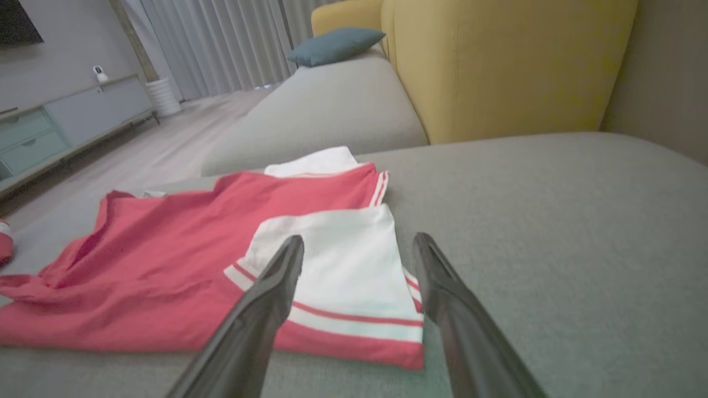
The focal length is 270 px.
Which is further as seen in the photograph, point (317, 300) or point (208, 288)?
point (208, 288)

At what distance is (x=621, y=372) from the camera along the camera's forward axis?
0.474ft

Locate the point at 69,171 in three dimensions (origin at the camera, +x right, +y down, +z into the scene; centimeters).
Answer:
(-219.0, -38.7, 199.7)

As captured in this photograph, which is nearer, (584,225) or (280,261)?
(280,261)

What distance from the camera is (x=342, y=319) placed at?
0.18m

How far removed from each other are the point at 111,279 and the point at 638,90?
77.6 cm

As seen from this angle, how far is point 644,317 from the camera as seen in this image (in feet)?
0.54

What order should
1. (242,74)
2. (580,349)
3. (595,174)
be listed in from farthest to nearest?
(242,74) → (595,174) → (580,349)

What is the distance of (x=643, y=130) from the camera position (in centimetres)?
42.7

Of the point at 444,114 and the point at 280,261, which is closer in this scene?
the point at 280,261

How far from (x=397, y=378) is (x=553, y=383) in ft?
0.28

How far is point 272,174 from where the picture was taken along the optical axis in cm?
39.4

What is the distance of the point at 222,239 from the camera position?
0.915ft

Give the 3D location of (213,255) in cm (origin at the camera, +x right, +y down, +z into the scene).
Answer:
(-13.7, 3.4, 26.4)

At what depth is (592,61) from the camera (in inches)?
16.75

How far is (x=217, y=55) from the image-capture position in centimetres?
331.3

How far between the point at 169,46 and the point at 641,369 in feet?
14.96

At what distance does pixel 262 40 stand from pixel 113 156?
2136 millimetres

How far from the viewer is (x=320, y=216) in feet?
0.81

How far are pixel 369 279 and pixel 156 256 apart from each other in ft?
0.74

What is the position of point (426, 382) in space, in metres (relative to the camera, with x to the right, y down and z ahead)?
(0.042, 0.095, 0.159)

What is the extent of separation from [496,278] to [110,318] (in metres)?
0.30

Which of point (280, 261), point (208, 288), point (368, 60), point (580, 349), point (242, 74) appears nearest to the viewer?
point (280, 261)
